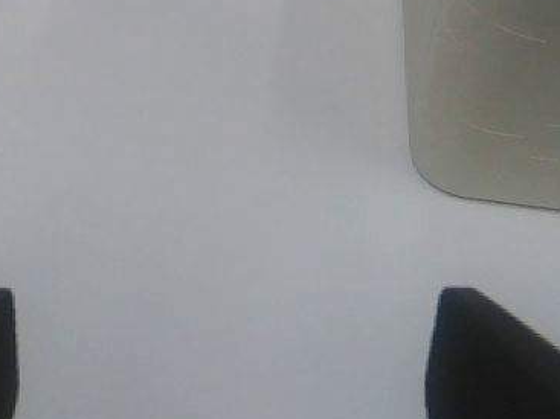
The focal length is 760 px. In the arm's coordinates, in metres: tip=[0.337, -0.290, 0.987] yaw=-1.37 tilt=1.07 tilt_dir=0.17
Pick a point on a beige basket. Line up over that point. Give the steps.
Beige basket: at (559, 96)
Where the gripper would land: below the picture
Gap right in the picture ≈ 0.174 m
Gap up in the picture ≈ 0.197 m
Picture right, in the arm's axes = (cos(yaw), sin(yaw)) = (cos(-1.37), sin(-1.37)) = (0.199, -0.980)
Picture up, in the arm's axes = (-sin(yaw), cos(yaw)) = (0.980, 0.199)
Move = gap right × picture right + gap up × picture up = 0.174 × (0.199, -0.980) + 0.197 × (0.980, 0.199) = (0.228, -0.131) m
Target = tip + move = (0.337, -0.290) + (0.228, -0.131) = (0.565, -0.421) m
Length of the move = √(0.228² + (-0.131)²) = 0.263 m
Already lined up (within 0.02 m)? 0.263 ≥ 0.02, so no
